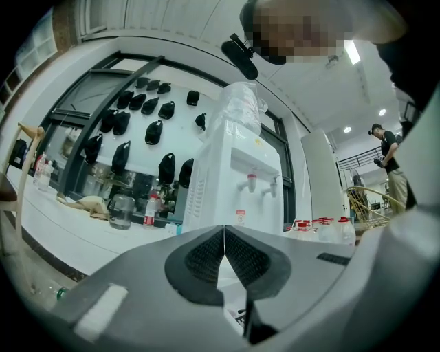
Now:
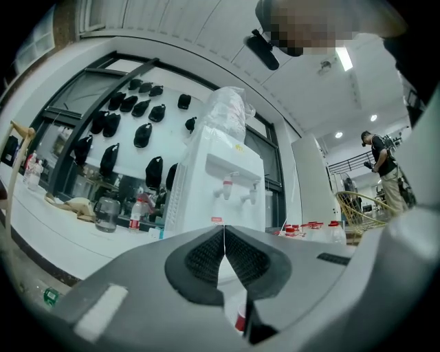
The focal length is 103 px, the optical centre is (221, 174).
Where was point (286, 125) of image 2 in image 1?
[295, 120]
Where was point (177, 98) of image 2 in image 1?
[185, 95]
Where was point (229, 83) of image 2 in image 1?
[237, 78]
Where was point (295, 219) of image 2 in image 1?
[305, 215]
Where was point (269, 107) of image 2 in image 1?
[278, 102]
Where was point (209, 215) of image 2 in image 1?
[234, 208]
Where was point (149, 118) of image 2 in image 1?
[159, 115]
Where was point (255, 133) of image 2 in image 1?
[264, 128]
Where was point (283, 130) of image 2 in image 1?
[292, 125]
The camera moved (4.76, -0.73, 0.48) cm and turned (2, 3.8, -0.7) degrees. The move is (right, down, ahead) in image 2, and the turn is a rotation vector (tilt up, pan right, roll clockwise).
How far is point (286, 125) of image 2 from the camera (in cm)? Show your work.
Same point in image 1: (295, 120)
Lens distortion: too large to triangulate
Estimated depth ~ 188.1 cm
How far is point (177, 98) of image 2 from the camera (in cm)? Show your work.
Same point in image 1: (185, 95)
Lens distortion: too large to triangulate
Estimated depth ~ 106.7 cm
